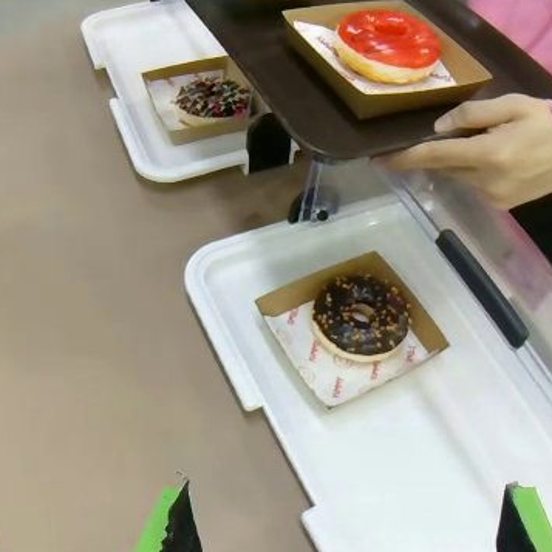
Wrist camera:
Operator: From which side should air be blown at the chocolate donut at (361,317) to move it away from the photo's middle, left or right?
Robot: Left.
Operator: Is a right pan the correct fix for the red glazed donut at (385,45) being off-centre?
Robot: Yes.
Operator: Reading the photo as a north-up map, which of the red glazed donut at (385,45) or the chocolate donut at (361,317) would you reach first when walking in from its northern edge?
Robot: The red glazed donut.
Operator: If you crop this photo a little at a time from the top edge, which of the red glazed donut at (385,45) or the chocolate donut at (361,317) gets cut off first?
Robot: The red glazed donut.
